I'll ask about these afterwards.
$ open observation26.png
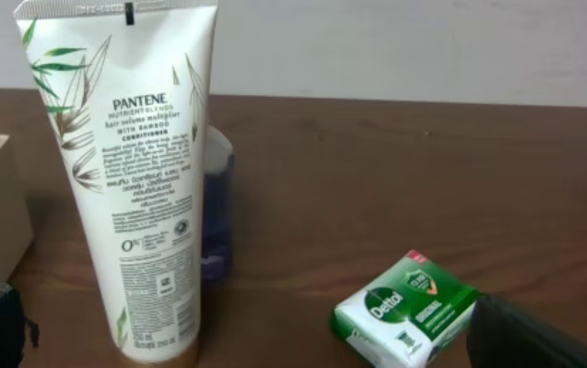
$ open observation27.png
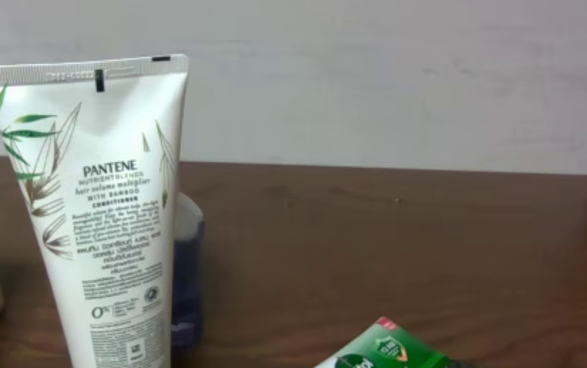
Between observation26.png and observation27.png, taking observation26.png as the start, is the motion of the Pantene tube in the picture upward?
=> No
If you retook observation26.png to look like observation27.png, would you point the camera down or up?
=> Up
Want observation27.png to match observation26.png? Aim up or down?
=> Down
